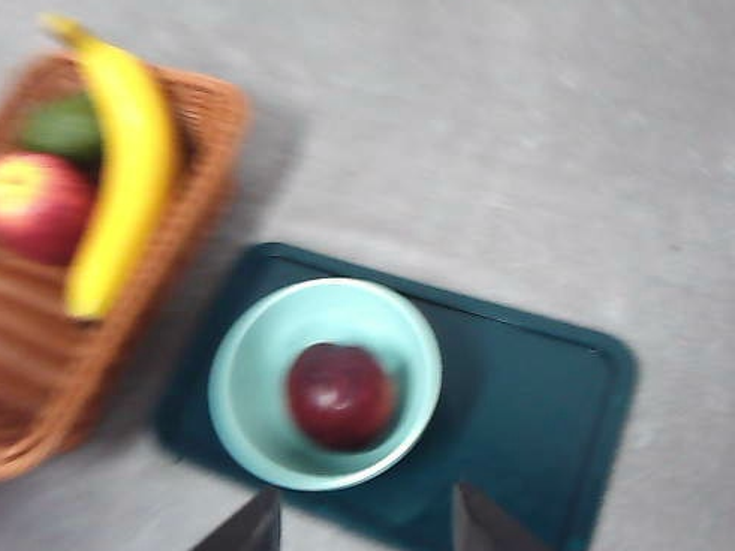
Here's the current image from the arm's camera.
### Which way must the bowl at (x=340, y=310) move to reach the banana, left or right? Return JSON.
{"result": "left"}

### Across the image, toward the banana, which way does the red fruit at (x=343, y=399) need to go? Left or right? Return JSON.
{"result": "left"}

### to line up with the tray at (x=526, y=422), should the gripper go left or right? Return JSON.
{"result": "right"}

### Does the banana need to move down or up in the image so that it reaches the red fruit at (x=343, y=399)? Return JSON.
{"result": "down"}

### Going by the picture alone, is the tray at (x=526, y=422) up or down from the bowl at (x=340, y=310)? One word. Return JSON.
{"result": "down"}

